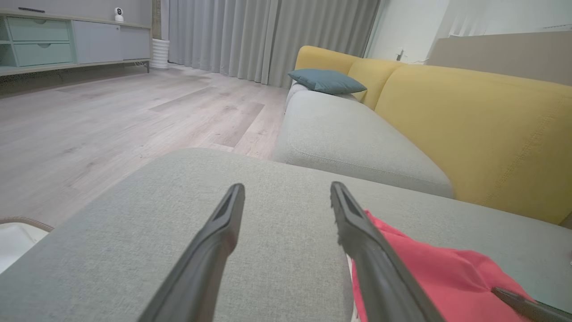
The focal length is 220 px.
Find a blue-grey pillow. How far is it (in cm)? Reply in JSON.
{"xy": [328, 82], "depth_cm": 161.8}
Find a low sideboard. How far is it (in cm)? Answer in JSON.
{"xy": [67, 44], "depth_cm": 154.6}
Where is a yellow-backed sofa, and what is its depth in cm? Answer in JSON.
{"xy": [468, 129], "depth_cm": 70.5}
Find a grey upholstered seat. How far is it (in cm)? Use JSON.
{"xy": [170, 223], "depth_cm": 26.2}
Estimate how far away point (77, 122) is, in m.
1.177
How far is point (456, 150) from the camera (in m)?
0.737
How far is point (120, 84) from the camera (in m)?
1.970
